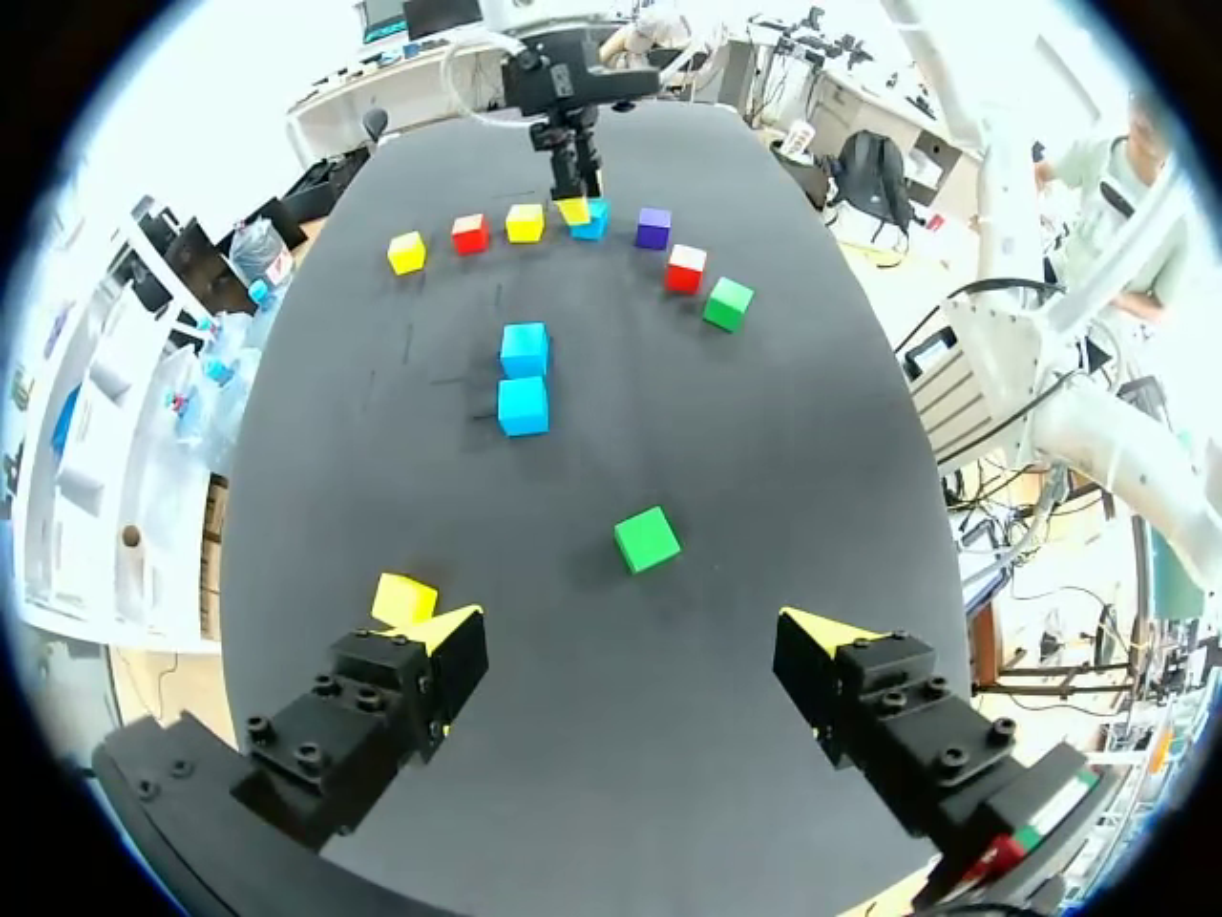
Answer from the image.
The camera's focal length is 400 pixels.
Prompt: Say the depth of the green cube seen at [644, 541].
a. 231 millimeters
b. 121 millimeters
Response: a.

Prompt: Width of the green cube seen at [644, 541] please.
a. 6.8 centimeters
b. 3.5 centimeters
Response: b.

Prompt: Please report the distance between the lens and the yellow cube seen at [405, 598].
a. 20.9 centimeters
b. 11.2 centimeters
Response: a.

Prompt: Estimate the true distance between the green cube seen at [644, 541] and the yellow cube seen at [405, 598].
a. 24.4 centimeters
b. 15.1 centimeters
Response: b.

